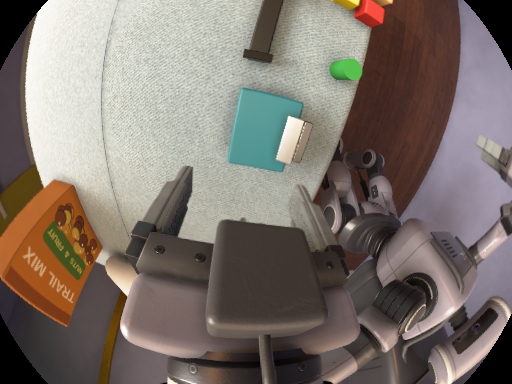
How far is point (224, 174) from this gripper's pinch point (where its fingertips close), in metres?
0.255

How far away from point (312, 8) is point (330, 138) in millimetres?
309

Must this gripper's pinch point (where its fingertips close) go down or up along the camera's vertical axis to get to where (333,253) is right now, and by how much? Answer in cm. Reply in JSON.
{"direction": "down", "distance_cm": 3.7}

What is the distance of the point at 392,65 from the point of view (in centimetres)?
76.4

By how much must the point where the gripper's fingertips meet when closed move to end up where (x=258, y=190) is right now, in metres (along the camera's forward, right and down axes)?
(0.274, 0.018, 0.000)

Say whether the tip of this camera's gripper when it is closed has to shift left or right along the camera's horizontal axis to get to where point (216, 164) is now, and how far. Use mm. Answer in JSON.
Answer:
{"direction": "left", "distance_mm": 80}

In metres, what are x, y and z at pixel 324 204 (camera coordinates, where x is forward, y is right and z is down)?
(0.640, 0.272, 0.050)

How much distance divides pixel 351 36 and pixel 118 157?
2.111ft

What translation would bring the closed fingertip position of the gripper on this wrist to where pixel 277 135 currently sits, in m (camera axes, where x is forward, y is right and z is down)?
(0.127, 0.049, -0.095)

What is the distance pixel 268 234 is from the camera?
5.4 cm

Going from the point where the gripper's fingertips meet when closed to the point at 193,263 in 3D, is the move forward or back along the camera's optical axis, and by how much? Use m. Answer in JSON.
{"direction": "back", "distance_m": 0.098}

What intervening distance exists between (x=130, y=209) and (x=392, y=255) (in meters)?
0.766

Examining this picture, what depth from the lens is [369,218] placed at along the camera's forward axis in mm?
485

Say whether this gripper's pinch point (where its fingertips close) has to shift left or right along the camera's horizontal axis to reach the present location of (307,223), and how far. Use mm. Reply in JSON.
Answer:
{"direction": "right", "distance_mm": 49}

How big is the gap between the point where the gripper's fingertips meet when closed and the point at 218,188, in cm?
27.8

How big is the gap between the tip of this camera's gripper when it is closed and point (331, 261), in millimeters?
104

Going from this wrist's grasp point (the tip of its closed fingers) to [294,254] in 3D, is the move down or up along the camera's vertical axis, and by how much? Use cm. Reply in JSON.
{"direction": "down", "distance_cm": 2.3}

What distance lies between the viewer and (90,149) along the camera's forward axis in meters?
0.323

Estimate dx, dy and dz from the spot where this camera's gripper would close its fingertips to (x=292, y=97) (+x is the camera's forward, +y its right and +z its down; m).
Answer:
(0.150, 0.087, -0.190)

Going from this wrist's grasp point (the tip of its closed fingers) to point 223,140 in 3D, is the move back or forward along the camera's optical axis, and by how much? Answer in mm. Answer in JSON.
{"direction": "forward", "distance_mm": 197}
